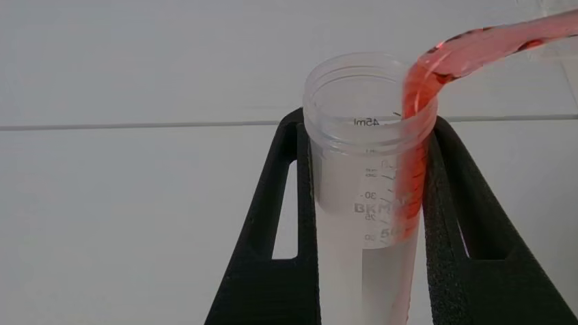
For this photo, is the test tube at (365, 171) or the point at (70, 169) closer to the camera? -> the test tube at (365, 171)
How far is the point at (3, 125) from me, looking through this camera (inches)? -> 18.4 inches
how far the point at (529, 132) from the test tube at (365, 171)
In inches, please. -> 13.2 inches
If you measured straight from the point at (211, 18) to the point at (3, 125) with a ruler, what would you get (inches)? -> 9.6 inches
the point at (23, 136) vs the point at (529, 132), which is further away -> the point at (23, 136)
Are the camera and the point at (211, 18) separated by more than 30 inches? (Y/N) -> N
